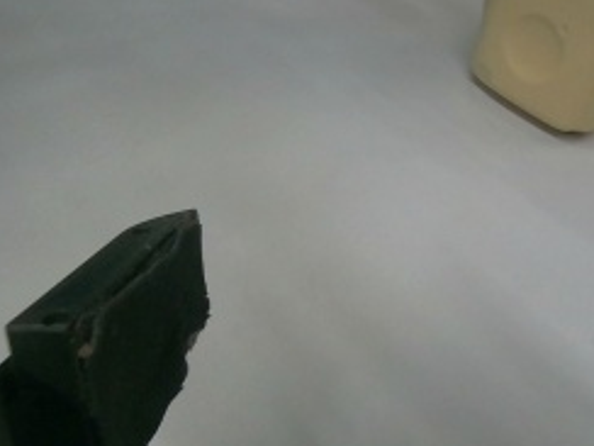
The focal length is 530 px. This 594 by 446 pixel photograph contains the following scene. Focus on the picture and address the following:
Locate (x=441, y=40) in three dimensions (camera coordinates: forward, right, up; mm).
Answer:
(312, 89, 112)

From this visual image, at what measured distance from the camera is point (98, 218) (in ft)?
0.767

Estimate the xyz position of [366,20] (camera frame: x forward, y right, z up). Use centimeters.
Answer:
(32.5, 4.4, 12.6)

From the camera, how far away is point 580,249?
0.701 ft

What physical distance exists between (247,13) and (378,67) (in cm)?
9.3

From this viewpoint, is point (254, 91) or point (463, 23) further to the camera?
point (463, 23)

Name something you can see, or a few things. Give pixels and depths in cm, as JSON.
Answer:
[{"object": "cream square cup", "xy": [590, 10], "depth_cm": 20.3}]

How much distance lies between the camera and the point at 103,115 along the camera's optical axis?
10.75 inches

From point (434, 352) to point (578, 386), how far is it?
0.053 meters

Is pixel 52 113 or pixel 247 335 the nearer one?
pixel 247 335

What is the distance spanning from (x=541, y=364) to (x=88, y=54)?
0.275 meters

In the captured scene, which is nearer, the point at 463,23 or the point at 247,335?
the point at 247,335

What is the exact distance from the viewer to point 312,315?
0.201m

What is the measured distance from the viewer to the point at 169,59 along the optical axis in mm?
301

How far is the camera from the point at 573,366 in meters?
0.183

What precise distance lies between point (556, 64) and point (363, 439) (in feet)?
0.598

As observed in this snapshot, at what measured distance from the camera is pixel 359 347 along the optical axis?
0.192 metres

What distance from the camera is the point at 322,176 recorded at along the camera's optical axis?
245mm
